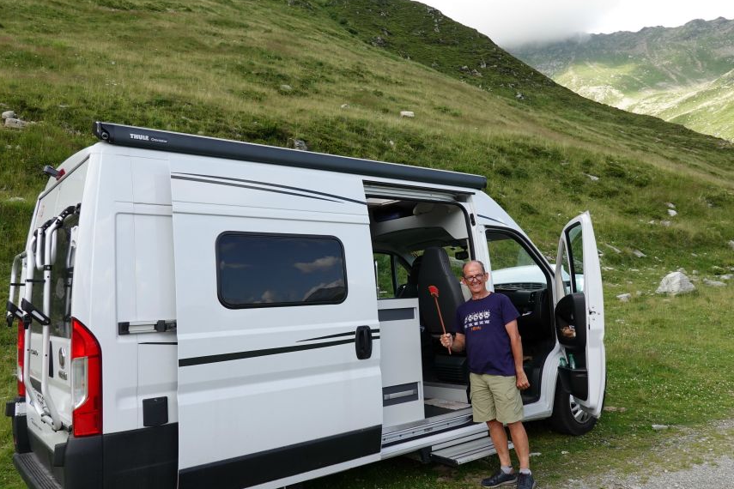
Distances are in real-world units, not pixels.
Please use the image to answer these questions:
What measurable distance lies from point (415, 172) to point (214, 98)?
1824 cm

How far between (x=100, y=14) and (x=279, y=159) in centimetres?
3309

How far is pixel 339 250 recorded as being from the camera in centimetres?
471

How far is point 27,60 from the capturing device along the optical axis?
2164 cm

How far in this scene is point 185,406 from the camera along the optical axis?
3726 mm

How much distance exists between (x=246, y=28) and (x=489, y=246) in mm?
35044

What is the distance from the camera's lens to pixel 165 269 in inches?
151

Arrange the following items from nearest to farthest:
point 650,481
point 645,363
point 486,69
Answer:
point 650,481
point 645,363
point 486,69

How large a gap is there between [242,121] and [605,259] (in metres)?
12.7

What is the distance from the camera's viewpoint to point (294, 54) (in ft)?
111

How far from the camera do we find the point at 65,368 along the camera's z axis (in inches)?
150

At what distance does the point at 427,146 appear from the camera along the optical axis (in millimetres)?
22832

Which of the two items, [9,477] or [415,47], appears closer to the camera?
[9,477]

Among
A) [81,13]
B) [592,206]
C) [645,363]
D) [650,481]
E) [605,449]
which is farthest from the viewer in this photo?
[81,13]

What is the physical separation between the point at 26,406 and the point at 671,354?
9.29 meters

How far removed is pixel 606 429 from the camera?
6.74 metres

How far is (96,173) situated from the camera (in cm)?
370

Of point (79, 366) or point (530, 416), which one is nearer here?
point (79, 366)

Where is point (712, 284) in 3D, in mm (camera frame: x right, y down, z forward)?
(9438, 1085, 15762)

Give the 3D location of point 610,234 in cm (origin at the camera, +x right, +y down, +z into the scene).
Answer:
(824, -34, 1955)

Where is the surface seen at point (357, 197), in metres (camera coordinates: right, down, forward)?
(-0.08, -0.40, 4.99)

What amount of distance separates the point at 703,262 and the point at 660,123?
3766 centimetres

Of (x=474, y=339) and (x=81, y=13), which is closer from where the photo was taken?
(x=474, y=339)
